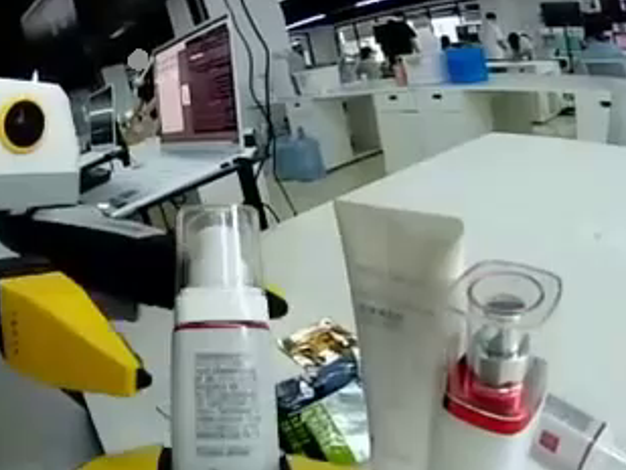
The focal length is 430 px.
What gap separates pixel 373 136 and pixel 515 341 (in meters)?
4.07

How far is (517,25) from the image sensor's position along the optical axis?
4.47m

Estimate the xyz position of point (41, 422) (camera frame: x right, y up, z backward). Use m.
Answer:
(-0.233, -0.165, -0.292)

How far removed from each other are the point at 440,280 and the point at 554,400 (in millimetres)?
177

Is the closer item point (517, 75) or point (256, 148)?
point (256, 148)

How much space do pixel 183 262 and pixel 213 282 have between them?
0.01m

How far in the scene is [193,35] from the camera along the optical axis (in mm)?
716

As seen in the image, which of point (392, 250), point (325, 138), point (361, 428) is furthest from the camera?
point (325, 138)

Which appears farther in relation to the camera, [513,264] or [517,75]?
[517,75]

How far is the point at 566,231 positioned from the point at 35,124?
59.1 cm

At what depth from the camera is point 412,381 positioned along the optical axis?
0.566 ft

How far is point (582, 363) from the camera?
29.5 centimetres

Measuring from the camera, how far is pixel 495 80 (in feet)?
8.77

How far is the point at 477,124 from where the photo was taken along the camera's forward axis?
267.6 centimetres

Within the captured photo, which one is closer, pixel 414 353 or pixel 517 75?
pixel 414 353

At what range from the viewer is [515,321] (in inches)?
5.04

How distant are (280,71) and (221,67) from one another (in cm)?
364.0

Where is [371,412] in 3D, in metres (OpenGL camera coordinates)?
(0.032, -0.088, -0.201)

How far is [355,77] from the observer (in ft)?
13.31

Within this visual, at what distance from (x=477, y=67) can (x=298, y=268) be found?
2670 mm

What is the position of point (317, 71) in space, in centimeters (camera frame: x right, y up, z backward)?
(8.0, 150.9, -377.1)

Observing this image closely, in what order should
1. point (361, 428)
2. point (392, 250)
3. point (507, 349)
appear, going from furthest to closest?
point (361, 428), point (392, 250), point (507, 349)

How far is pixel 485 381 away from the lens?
138 mm
